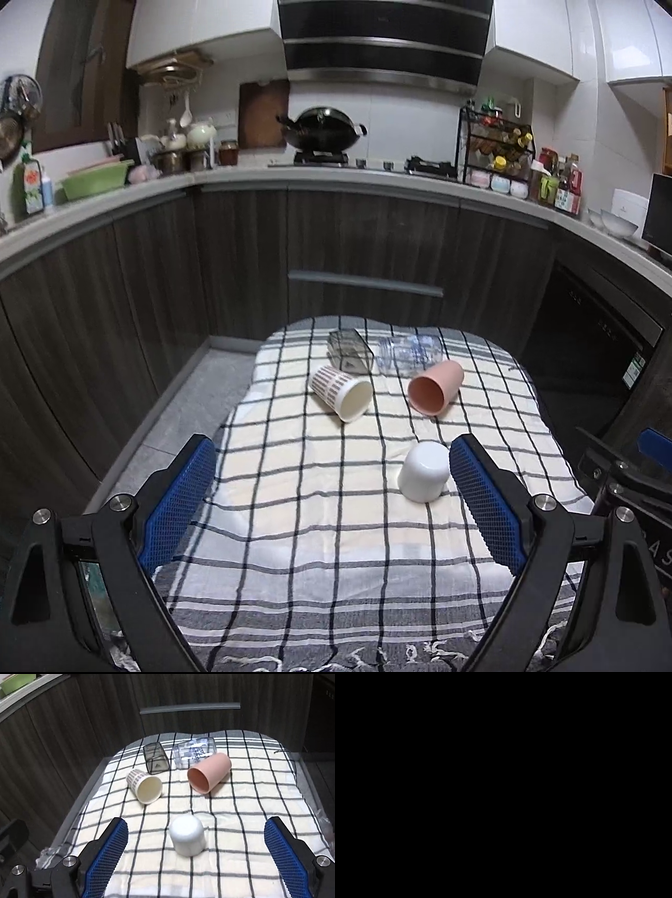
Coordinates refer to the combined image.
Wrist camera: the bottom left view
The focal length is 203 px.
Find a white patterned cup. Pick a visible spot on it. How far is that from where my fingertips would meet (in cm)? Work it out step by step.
Where the fingertips would meet: at (197, 821), depth ≈ 12.9 cm
White patterned cup: at (144, 785), depth ≈ 46.8 cm
Ahead = object depth - fingertip depth = 46.8 - 12.9 = 33.9 cm
Right of the fingertips ≈ -12.3 cm
Down from the fingertips ≈ 0.9 cm
Total distance = sqrt(ahead^2 + right^2 + down^2) = sqrt(33.9^2 + (-12.3)^2 + 0.9^2) = 36.1 cm
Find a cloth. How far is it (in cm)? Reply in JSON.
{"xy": [226, 885], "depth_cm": 31.5}
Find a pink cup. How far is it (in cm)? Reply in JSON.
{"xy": [209, 773], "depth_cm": 46.9}
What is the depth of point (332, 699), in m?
0.697
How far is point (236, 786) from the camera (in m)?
0.511
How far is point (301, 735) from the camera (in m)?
1.117
